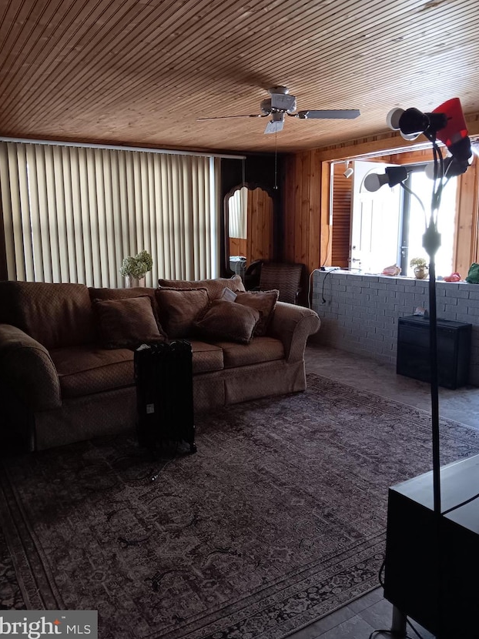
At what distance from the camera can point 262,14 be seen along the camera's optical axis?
2.41 m

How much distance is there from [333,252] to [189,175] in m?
2.09

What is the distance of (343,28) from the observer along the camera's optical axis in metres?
2.60

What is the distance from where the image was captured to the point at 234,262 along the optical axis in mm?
6621

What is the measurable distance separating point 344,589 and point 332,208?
511 cm

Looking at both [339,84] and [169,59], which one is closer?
[169,59]

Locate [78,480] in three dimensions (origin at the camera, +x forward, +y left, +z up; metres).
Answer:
(2.82, 0.89, -0.89)

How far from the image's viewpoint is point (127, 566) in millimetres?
2083

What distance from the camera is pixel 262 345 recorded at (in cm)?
418

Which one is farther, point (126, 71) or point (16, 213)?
point (16, 213)

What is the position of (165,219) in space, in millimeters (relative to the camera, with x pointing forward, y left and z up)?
(6115, 884, 1200)

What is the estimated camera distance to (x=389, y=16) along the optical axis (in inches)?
96.7

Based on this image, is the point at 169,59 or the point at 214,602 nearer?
the point at 214,602

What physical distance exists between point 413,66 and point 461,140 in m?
2.02

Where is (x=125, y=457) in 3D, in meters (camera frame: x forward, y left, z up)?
(3.11, 0.70, -0.84)

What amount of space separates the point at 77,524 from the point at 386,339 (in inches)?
155

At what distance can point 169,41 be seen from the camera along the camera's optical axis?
2707 millimetres

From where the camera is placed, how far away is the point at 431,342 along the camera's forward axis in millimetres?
1503

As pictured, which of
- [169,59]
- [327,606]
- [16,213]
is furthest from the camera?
[16,213]

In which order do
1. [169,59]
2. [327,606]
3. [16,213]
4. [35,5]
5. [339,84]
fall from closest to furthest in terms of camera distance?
[327,606], [35,5], [169,59], [339,84], [16,213]

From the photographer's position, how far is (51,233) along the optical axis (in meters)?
5.45

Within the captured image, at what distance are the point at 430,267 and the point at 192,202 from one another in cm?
503

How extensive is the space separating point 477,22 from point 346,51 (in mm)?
700
